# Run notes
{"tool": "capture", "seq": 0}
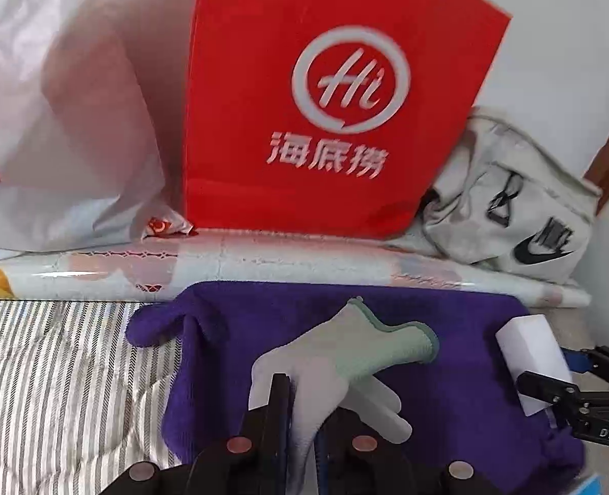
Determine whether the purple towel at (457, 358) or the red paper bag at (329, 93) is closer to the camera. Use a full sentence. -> For the purple towel at (457, 358) versus the red paper bag at (329, 93), closer to the camera is the red paper bag.
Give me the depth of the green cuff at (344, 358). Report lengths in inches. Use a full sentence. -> The green cuff at (344, 358) appears at a camera distance of 5 in.
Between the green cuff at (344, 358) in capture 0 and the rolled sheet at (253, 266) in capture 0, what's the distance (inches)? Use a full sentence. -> Going straight from the green cuff at (344, 358) in capture 0 to the rolled sheet at (253, 266) in capture 0 covers 4 in.
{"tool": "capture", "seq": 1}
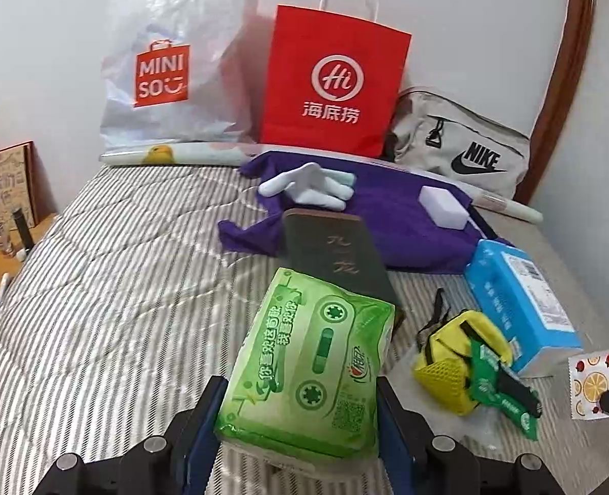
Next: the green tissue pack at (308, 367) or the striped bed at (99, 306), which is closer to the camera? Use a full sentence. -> Looking at the green tissue pack at (308, 367) and the striped bed at (99, 306), what sits nearer the lens is the green tissue pack.
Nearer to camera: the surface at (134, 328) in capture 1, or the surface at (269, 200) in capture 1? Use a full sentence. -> In the comparison between the surface at (134, 328) in capture 1 and the surface at (269, 200) in capture 1, the closer to the camera is the surface at (134, 328) in capture 1.
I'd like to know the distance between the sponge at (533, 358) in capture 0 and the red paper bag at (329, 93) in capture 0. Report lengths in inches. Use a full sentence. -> The direct distance between the sponge at (533, 358) in capture 0 and the red paper bag at (329, 93) in capture 0 works out to 10 in.
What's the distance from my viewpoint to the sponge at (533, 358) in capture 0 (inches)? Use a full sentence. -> Along the camera's viewing axis, the sponge at (533, 358) in capture 0 is 8 in out.
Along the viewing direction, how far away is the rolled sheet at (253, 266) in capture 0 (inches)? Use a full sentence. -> From the look of it, the rolled sheet at (253, 266) in capture 0 is 8 in from the camera.
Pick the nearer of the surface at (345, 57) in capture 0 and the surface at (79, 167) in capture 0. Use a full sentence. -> Measured from the camera, the closer of the surface at (345, 57) in capture 0 and the surface at (79, 167) in capture 0 is the surface at (79, 167) in capture 0.
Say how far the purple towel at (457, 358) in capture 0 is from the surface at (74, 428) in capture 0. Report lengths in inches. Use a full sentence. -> A string stretched from the purple towel at (457, 358) in capture 0 to the surface at (74, 428) in capture 0 would measure 12 in.
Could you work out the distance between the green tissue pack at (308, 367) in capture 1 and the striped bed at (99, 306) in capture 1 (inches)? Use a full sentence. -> The straight-line distance between the green tissue pack at (308, 367) in capture 1 and the striped bed at (99, 306) in capture 1 is 9 in.
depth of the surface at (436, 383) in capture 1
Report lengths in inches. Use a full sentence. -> The photo places the surface at (436, 383) in capture 1 at a depth of 8 in.
